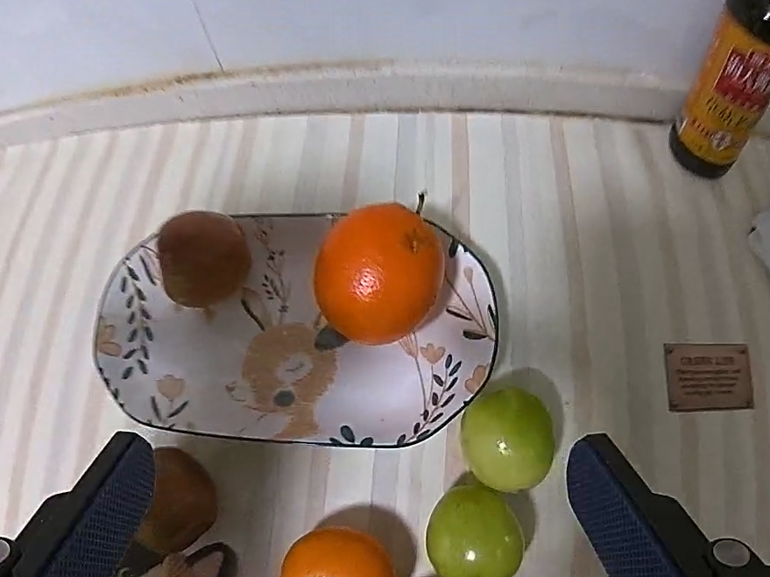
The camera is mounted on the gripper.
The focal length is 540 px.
**If the wrist rolled 180 degrees so the camera is upside down, would the small brown card at pixel (709, 377) show up to the left or right of the brown pear at pixel (203, 259)?
1: right 2: left**
2

**After a 90-degree counterclockwise rotation of the image, is the dark sauce bottle at pixel (745, 62) positioned below or above the brown pear at pixel (203, 259)?
1: above 2: below**
1

**After the wrist spins the camera half a turn around its viewing axis, where would the dark sauce bottle at pixel (745, 62) be relative to the large orange at pixel (378, 274): left or right?
1: right 2: left**
2

**Someone faces the lens and wants the large orange at pixel (378, 274). Starting from the small brown card at pixel (709, 377), which way should they reach, their left or right?
1: left 2: right**
2

**Suppose the patterned oval plate at pixel (206, 395) gets nudged to the left in the picture; would it end up more centred?
1: no 2: yes**
1

